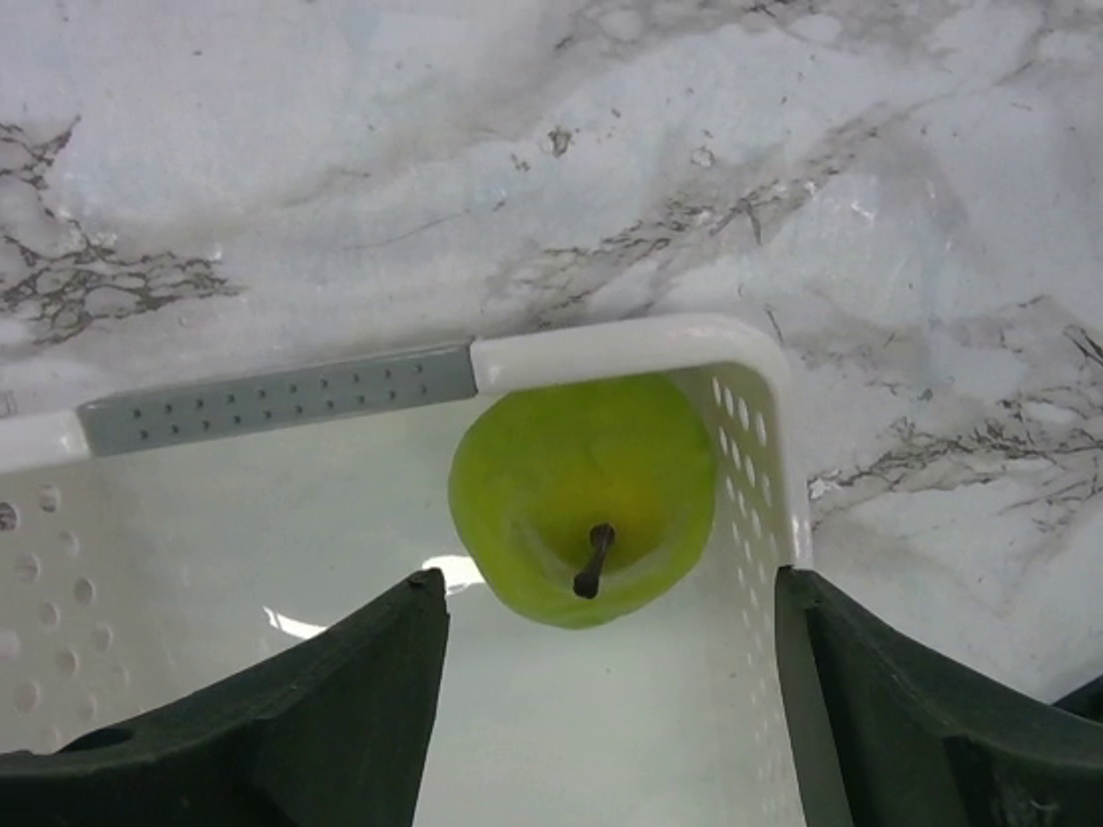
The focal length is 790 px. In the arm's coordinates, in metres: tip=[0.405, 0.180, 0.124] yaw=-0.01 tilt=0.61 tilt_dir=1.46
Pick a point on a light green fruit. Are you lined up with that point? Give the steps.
Light green fruit: pixel (561, 465)
Spot straight below the gripper: (611, 543)
Offset right in the image: about -0.010 m
Offset up in the image: about 0.017 m
Image right, in the arm's axes = (cos(yaw), sin(yaw)) = (cos(-0.01), sin(-0.01)) = (1.000, -0.010)
Image up, in the arm's axes = (-sin(yaw), cos(yaw)) = (0.010, 1.000)
Move = offset right * image right + offset up * image up = -0.010 * (1.000, -0.010) + 0.017 * (0.010, 1.000) = (-0.010, 0.017) m
New position = tip + move = (0.405, 0.180) + (-0.010, 0.017) = (0.395, 0.197) m
Distance to move = sqrt((-0.010)^2 + 0.017^2) = 0.01972 m
Lined up (within 0.02 m)? 0.01972 < 0.02, so yes
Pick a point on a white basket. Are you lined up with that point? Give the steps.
White basket: pixel (609, 811)
Spot straight below the gripper: (611, 543)
Offset right in the image: about -0.003 m
Offset up in the image: about -0.134 m
Image right, in the arm's axes = (cos(yaw), sin(yaw)) = (cos(-0.01), sin(-0.01)) = (1.000, -0.010)
Image up, in the arm's axes = (-sin(yaw), cos(yaw)) = (0.010, 1.000)
Move = offset right * image right + offset up * image up = -0.003 * (1.000, -0.010) + (-0.134) * (0.010, 1.000) = (-0.004, -0.134) m
New position = tip + move = (0.405, 0.180) + (-0.004, -0.134) = (0.401, 0.046) m
Distance to move = sqrt((-0.004)^2 + (-0.134)^2) = 0.134 m
Lined up (within 0.02 m)? 0.134 >= 0.02, so no
